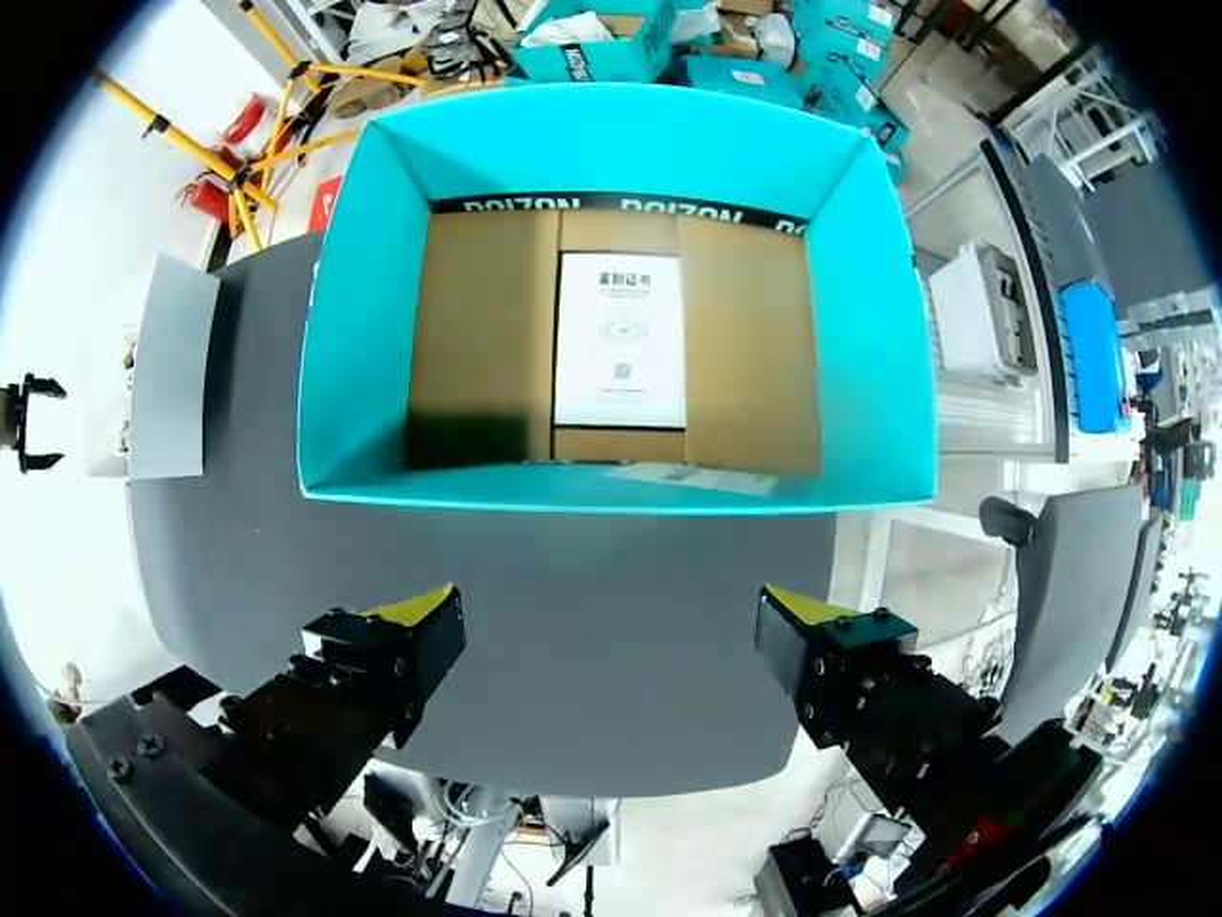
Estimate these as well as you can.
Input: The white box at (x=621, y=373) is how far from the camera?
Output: around 346 mm
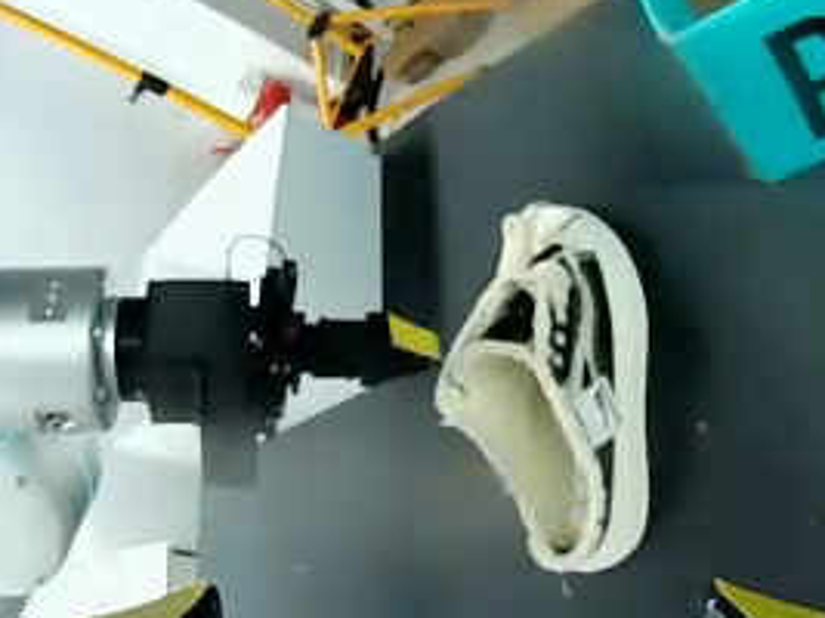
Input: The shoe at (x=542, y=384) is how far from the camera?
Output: around 382 mm
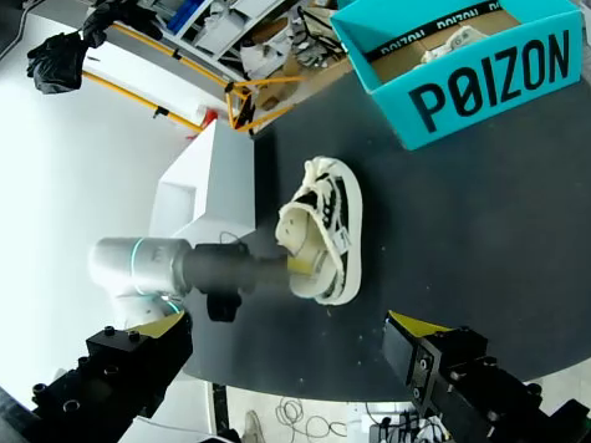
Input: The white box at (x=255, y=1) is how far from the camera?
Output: around 1463 mm
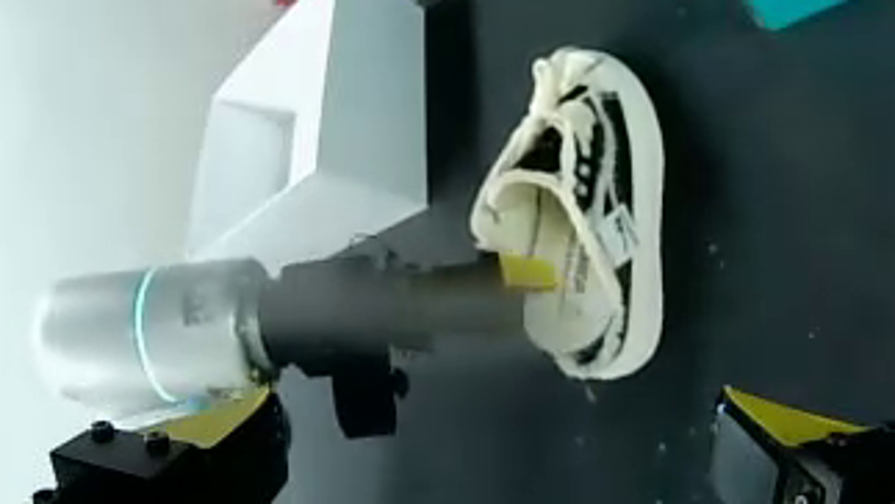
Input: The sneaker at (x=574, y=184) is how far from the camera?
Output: around 383 mm
